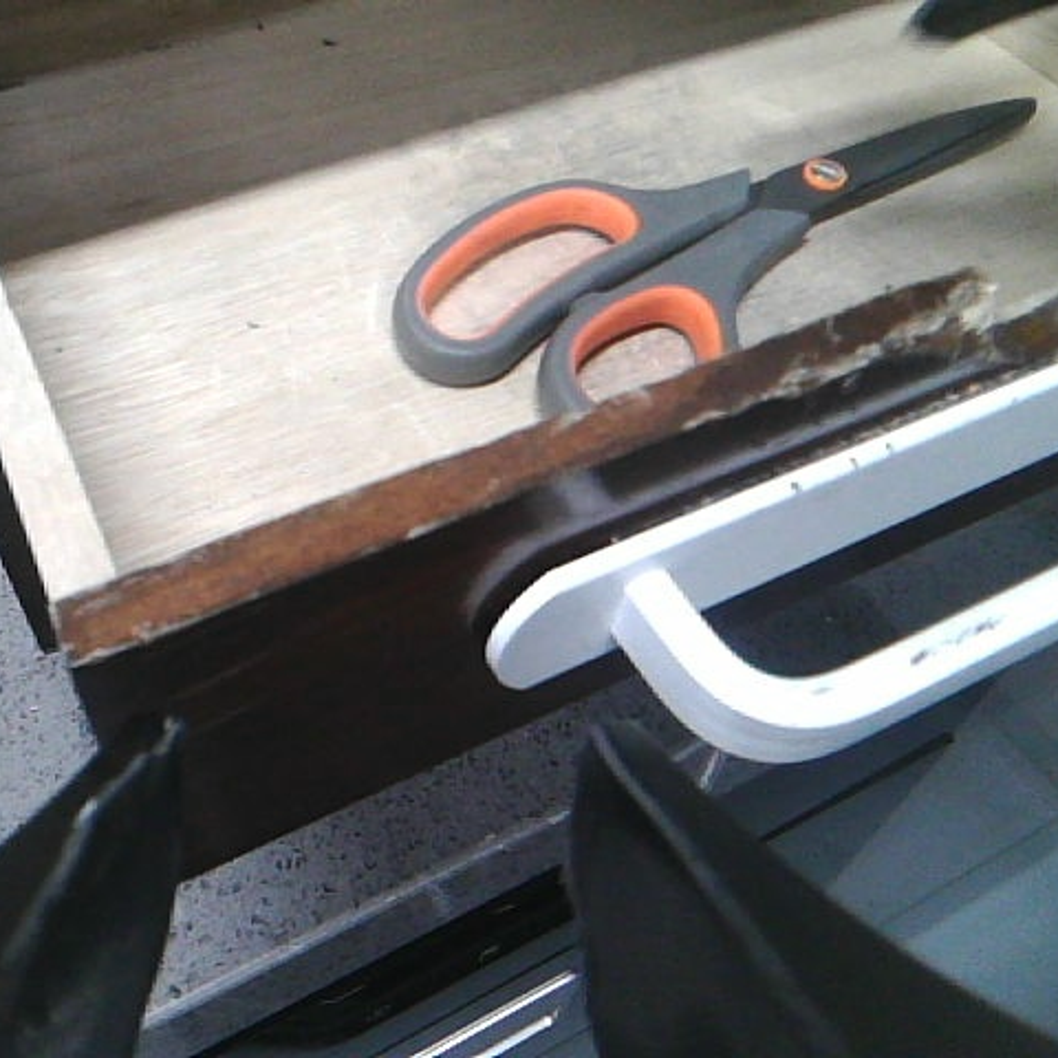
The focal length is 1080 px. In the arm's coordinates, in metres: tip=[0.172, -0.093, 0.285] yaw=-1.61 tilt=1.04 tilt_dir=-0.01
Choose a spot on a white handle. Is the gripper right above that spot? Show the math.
White handle: at (776, 598)
Spot straight below the gripper: (380, 982)
Error right in the picture ≈ 0.068 m
Error up in the picture ≈ 0.057 m
Picture right, in the arm's axes = (cos(yaw), sin(yaw)) = (cos(-1.61), sin(-1.61)) = (-0.039, -0.999)
Picture up, in the arm's axes = (-sin(yaw), cos(yaw)) = (0.999, -0.039)
Move = error right × picture right + error up × picture up = 0.068 × (-0.039, -0.999) + 0.057 × (0.999, -0.039) = (0.054, -0.070) m
Target = tip + move = (0.172, -0.093) + (0.054, -0.070) = (0.226, -0.163) m
Length of the move = √(0.054² + (-0.070)²) = 0.088 m
Lined up (within 0.02 m)? 0.088 ≥ 0.02, so no
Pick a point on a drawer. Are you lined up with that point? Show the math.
Drawer: at (338, 598)
Spot straight below the gripper: (380, 982)
Error right in the picture ≈ -0.005 m
Error up in the picture ≈ 0.026 m
Picture right, in the arm's axes = (cos(yaw), sin(yaw)) = (cos(-1.61), sin(-1.61)) = (-0.039, -0.999)
Picture up, in the arm's axes = (-sin(yaw), cos(yaw)) = (0.999, -0.039)
Move = error right × picture right + error up × picture up = -0.005 × (-0.039, -0.999) + 0.026 × (0.999, -0.039) = (0.026, 0.004) m
Target = tip + move = (0.172, -0.093) + (0.026, 0.004) = (0.198, -0.089) m
Length of the move = √(0.026² + 0.004²) = 0.026 m
Lined up (within 0.02 m)? 0.026 ≥ 0.02, so no
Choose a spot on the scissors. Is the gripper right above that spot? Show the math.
Scissors: at (666, 252)
Spot straight below the gripper: (380, 982)
Error right in the picture ≈ 0.069 m
Error up in the picture ≈ 0.167 m
Picture right, in the arm's axes = (cos(yaw), sin(yaw)) = (cos(-1.61), sin(-1.61)) = (-0.039, -0.999)
Picture up, in the arm's axes = (-sin(yaw), cos(yaw)) = (0.999, -0.039)
Move = error right × picture right + error up × picture up = 0.069 × (-0.039, -0.999) + 0.167 × (0.999, -0.039) = (0.164, -0.075) m
Target = tip + move = (0.172, -0.093) + (0.164, -0.075) = (0.336, -0.168) m
Length of the move = √(0.164² + (-0.075)²) = 0.180 m
Lined up (within 0.02 m)? 0.180 ≥ 0.02, so no
